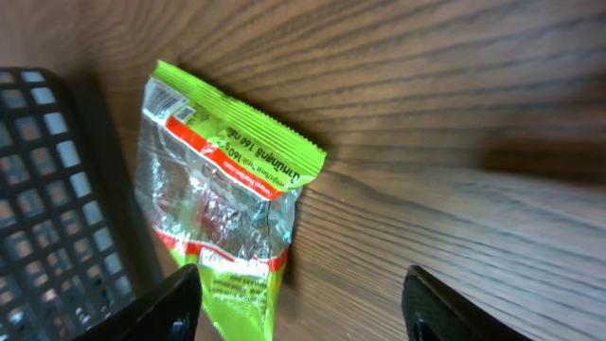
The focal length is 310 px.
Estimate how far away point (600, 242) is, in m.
0.10
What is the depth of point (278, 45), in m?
0.15
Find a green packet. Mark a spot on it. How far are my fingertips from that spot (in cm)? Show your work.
Where the fingertips would meet: at (299, 282), depth ≈ 9.5 cm
Green packet: at (228, 165), depth ≈ 16.4 cm
Ahead = object depth − fingertip depth = 16.4 − 9.5 = 6.9 cm
Right of the fingertips ≈ -3.8 cm
Down from the fingertips ≈ -3.7 cm
Total distance = √(ahead² + right² + down²) = √(6.9² + (-3.8)² + (-3.7)²) = 8.7 cm
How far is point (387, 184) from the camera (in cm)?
14.0
